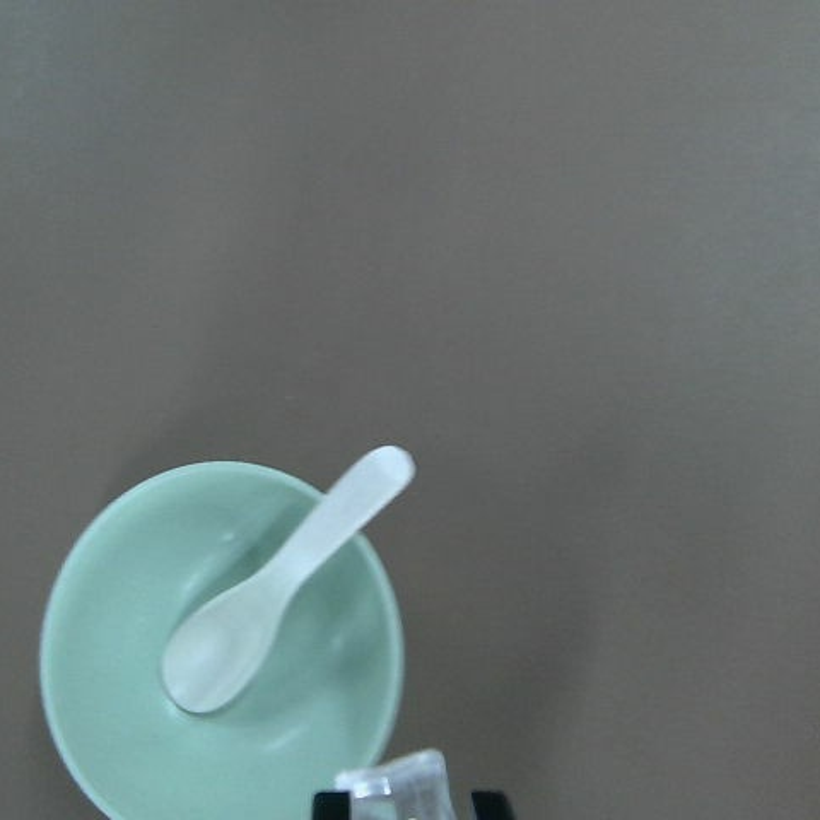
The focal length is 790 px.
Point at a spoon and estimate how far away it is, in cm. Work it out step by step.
Location: (216, 650)
Edge pixels: (170, 696), (408, 459)
Size in pixels = √((408 - 170)² + (696 - 459)²) = 336 px
True size ≈ 13.3 cm
Distance = focal length × true size / size in pixels = 790 × 13.3 / 336 = 31.3 cm
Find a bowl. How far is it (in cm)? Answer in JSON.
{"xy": [197, 528], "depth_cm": 31.2}
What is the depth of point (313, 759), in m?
0.297
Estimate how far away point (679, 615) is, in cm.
29.5
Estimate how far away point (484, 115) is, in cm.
36.1
